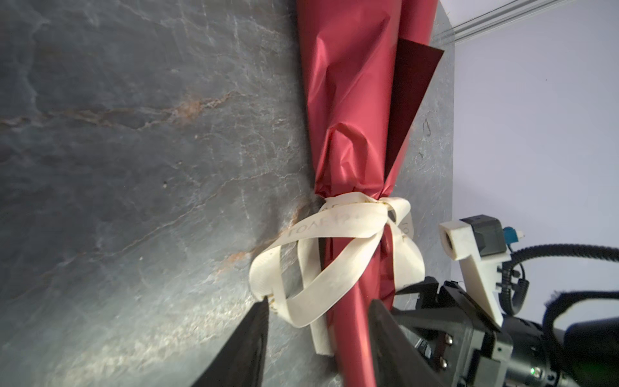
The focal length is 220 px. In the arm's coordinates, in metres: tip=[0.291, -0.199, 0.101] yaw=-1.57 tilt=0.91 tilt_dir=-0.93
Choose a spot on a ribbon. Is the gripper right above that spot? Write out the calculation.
Ribbon: at (334, 231)
Where the gripper would land: (222, 269)
Offset right in the image ≈ 0.063 m
Offset up in the image ≈ 0.023 m
Image right, in the arm's axes = (cos(yaw), sin(yaw)) = (cos(-1.57), sin(-1.57)) = (0.001, -1.000)
Image up, in the arm's axes = (-sin(yaw), cos(yaw)) = (1.000, 0.001)
Move = offset right × image right + offset up × image up = 0.063 × (0.001, -1.000) + 0.023 × (1.000, 0.001) = (0.023, -0.063) m
New position = tip + move = (0.291, -0.199) + (0.023, -0.063) = (0.314, -0.262) m
Length of the move = √(0.023² + (-0.063)²) = 0.067 m
Lined up (within 0.02 m)? 0.067 ≥ 0.02, so no
